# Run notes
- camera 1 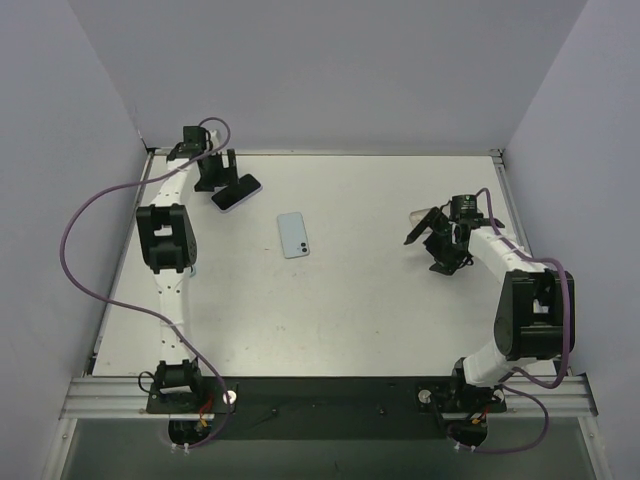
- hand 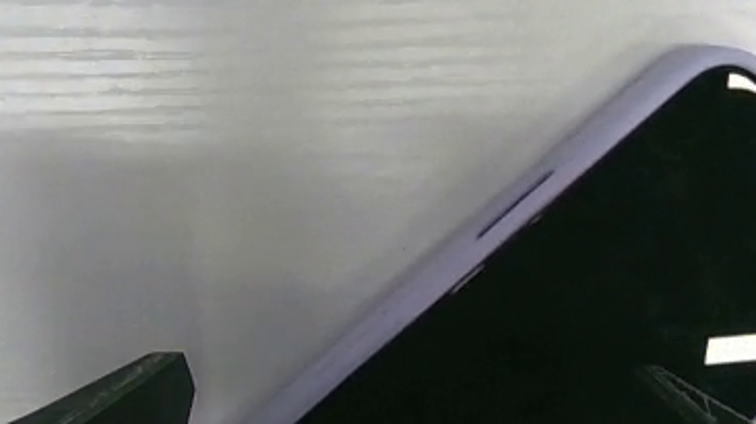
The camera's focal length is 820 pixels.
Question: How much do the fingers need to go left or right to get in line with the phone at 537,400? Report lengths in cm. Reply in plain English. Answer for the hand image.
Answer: I'd say 2.6 centimetres right.

